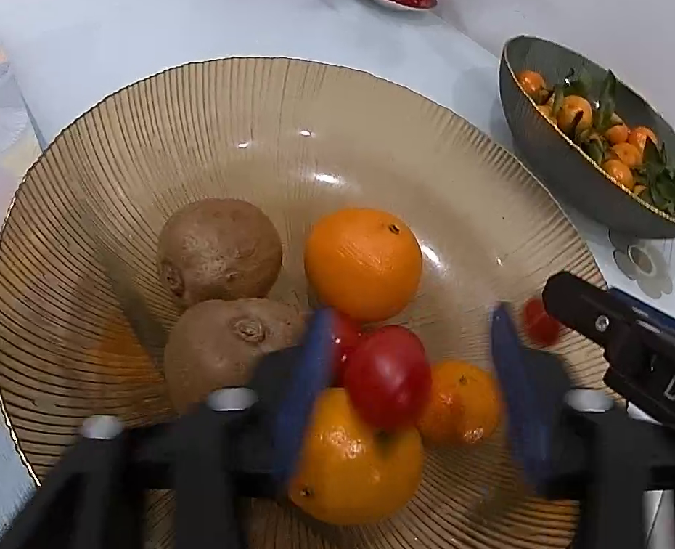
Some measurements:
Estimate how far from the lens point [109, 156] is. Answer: 18.3 cm
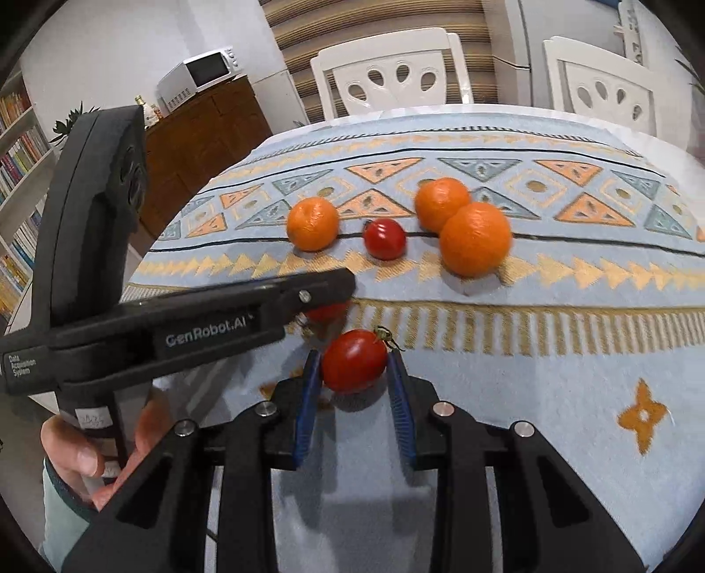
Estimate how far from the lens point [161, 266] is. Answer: 28.0 cm
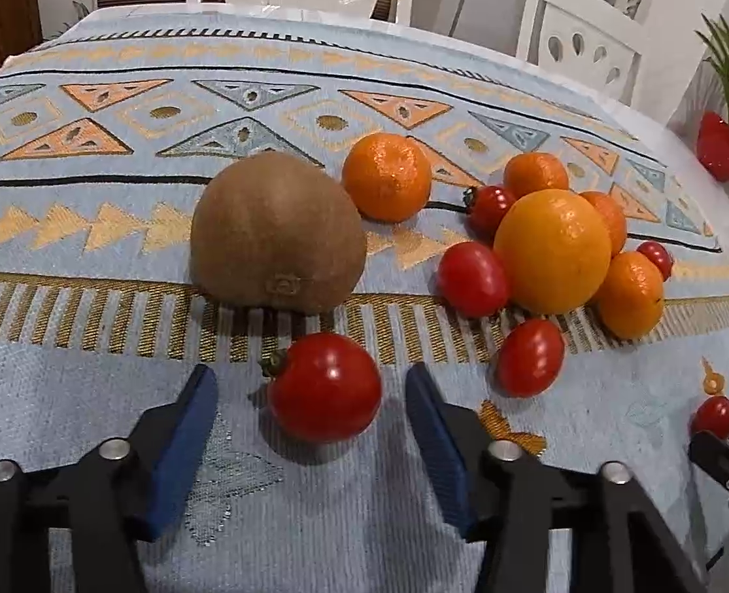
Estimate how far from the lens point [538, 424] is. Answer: 14.6 cm
